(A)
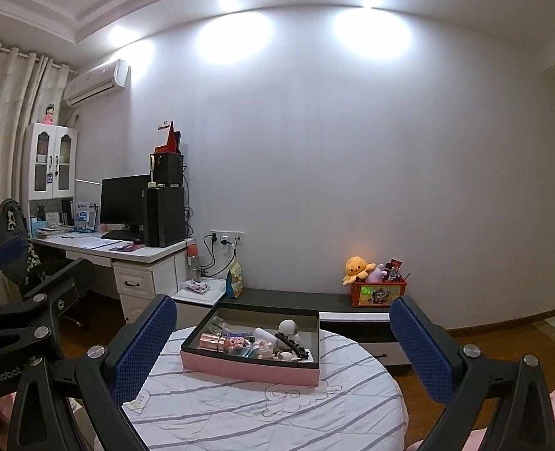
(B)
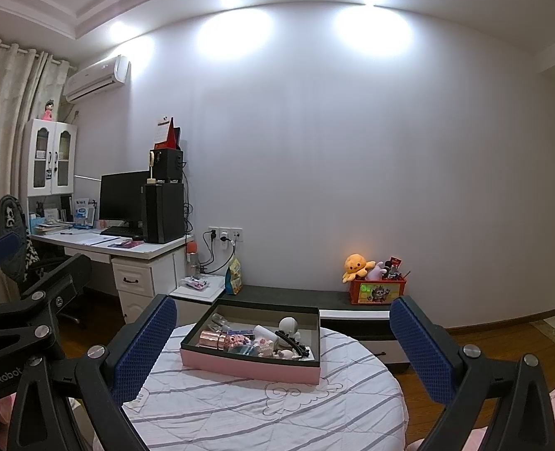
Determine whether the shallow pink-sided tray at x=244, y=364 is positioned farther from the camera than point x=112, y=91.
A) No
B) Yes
A
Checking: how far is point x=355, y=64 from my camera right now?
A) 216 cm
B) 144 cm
B
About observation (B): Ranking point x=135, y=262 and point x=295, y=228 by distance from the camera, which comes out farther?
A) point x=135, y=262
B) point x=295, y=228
B
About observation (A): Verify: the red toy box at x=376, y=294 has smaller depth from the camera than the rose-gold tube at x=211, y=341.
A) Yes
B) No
B
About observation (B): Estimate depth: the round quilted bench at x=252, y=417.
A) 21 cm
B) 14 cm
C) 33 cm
C
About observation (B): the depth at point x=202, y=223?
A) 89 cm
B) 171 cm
B
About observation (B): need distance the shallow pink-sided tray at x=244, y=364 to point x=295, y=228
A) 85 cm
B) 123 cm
B
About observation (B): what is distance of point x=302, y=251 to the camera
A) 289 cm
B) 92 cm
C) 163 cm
C
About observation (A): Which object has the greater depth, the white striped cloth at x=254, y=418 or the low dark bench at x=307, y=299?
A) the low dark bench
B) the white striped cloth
A
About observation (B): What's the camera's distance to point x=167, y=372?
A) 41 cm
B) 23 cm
A
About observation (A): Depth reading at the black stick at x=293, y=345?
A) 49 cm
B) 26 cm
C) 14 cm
A
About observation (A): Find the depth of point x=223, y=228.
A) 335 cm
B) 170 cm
B
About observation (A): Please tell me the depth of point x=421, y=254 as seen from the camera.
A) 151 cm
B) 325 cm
A
